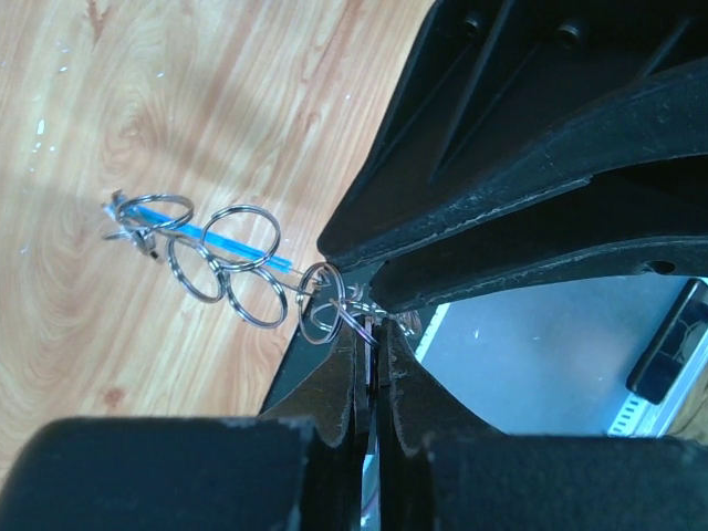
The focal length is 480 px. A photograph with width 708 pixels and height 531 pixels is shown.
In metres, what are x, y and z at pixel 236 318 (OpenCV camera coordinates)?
(-0.093, 0.042, 0.386)

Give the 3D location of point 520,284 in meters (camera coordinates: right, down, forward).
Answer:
(0.047, 0.005, 0.133)

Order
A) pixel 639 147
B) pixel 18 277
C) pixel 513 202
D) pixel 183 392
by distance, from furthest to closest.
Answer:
pixel 183 392
pixel 18 277
pixel 513 202
pixel 639 147

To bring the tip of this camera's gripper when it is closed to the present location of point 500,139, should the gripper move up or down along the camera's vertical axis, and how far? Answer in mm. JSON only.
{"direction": "up", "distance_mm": 47}

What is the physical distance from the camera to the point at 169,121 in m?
0.325

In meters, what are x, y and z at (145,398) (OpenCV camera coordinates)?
(-0.163, 0.105, 0.380)

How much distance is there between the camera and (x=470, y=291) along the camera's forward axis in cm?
13.4

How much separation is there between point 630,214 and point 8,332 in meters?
0.376

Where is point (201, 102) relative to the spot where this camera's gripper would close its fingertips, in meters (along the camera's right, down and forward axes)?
(-0.108, -0.129, 0.179)

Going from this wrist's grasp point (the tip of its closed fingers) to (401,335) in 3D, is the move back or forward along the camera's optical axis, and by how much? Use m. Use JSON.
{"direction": "back", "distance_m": 0.026}

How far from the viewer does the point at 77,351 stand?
1.151ft

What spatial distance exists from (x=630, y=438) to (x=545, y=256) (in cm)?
9.6

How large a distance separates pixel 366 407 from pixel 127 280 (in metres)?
0.310

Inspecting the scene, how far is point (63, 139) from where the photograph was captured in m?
0.308

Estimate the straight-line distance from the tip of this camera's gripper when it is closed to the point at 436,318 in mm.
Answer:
313

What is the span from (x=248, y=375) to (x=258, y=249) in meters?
0.111

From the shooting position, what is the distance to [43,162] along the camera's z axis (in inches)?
12.11

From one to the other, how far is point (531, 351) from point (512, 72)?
455mm

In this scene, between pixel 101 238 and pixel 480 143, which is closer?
pixel 480 143

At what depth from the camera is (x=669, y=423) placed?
65.5cm

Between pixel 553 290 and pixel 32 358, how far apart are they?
0.465 metres

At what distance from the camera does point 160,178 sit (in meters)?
0.334

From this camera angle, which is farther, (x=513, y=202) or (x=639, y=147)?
(x=513, y=202)

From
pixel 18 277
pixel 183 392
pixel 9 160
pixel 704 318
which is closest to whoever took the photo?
pixel 9 160

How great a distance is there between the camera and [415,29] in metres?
0.362

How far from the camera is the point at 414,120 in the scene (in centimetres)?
12.7
